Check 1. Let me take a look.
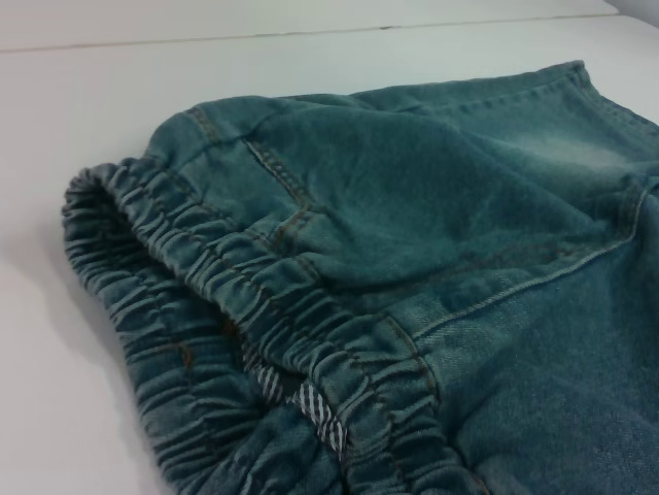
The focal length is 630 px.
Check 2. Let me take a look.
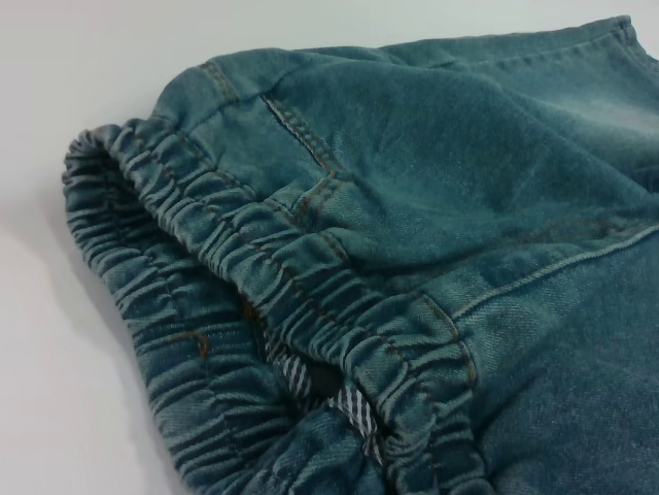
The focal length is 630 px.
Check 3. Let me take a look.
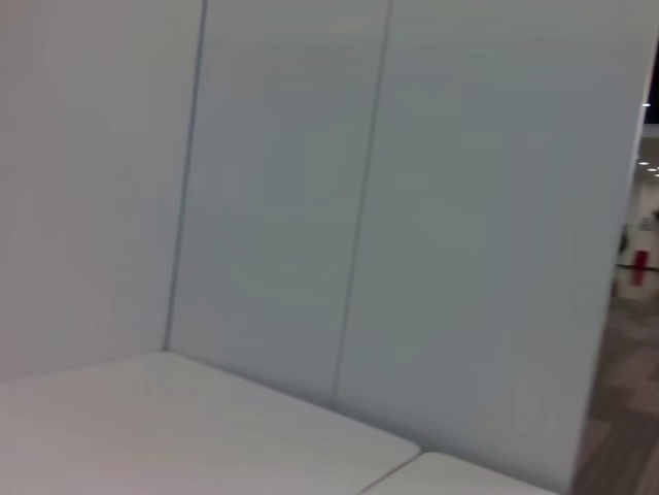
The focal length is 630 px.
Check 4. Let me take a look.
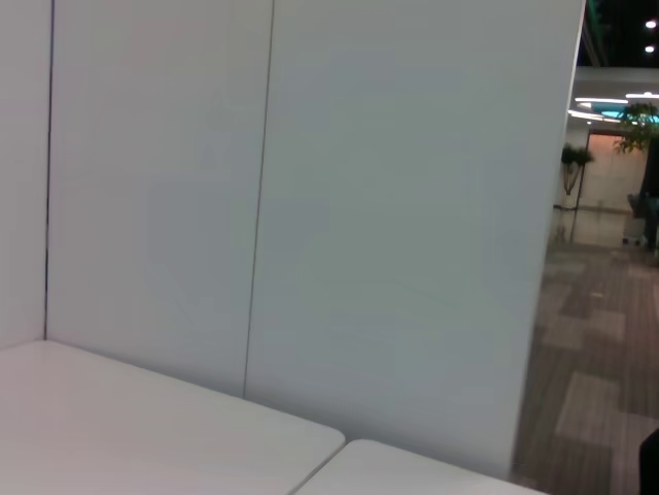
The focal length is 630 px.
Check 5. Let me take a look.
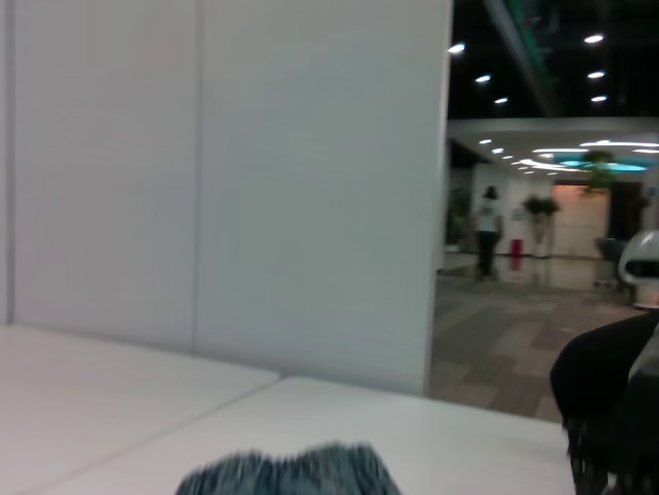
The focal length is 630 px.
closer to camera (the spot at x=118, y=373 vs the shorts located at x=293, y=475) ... shorts located at x=293, y=475
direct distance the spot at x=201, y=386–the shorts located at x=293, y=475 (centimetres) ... 46
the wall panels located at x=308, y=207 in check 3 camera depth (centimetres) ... 109
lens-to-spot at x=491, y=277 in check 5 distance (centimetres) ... 563
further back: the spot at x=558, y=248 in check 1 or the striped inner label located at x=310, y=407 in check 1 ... spot at x=558, y=248 in check 1
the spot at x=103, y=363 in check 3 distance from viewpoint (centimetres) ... 113
